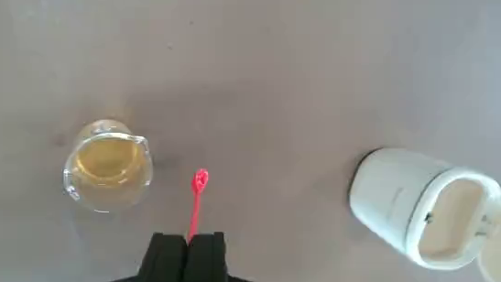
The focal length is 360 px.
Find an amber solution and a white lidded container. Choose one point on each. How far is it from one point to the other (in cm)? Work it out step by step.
Amber solution: pixel (105, 165), depth ≈ 40.0 cm
White lidded container: pixel (423, 210), depth ≈ 41.6 cm
Difference across the image ≈ 37.4 cm
Depth difference = 41.6 - 40.0 = 1.6 cm
Distance = √(difference across the image² + depth difference²) = √(37.4² + 1.6²) = 37.4 cm
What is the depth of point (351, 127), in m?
0.511
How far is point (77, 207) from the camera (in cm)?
42.1
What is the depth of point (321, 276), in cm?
56.8
